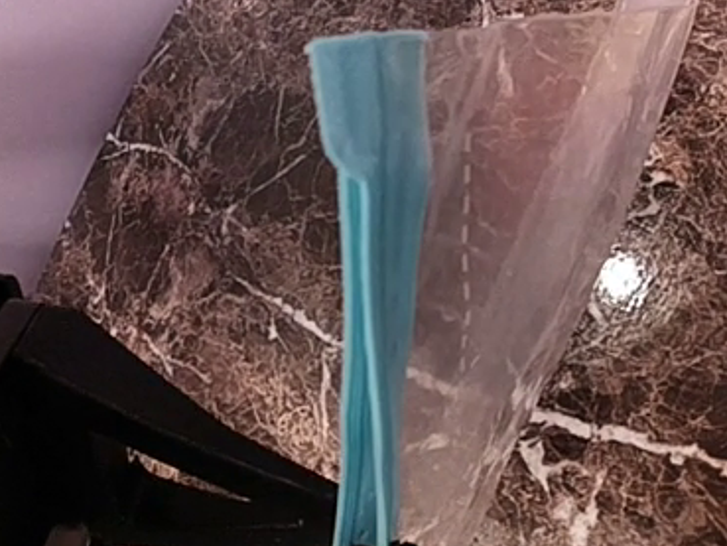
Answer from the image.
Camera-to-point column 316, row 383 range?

30.2 centimeters.

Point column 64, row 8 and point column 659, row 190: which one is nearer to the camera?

Point column 659, row 190.

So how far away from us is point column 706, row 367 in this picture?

19.4 centimeters.

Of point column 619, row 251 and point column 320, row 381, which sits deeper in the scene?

Point column 320, row 381.

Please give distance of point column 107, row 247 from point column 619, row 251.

37.8 centimeters.

